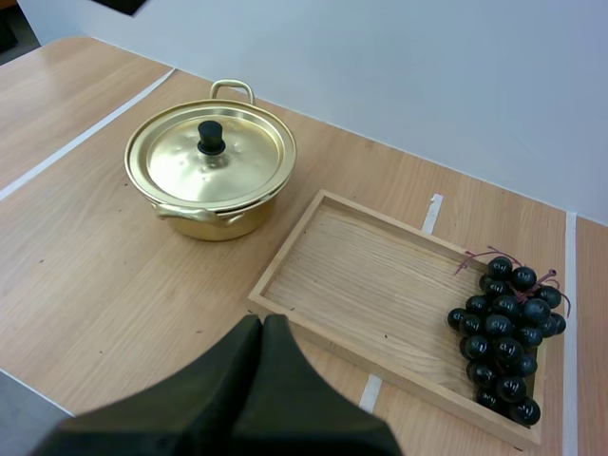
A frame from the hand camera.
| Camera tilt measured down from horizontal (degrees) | 52 degrees |
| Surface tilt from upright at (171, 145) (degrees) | 78 degrees |
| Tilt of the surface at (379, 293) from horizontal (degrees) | 0 degrees |
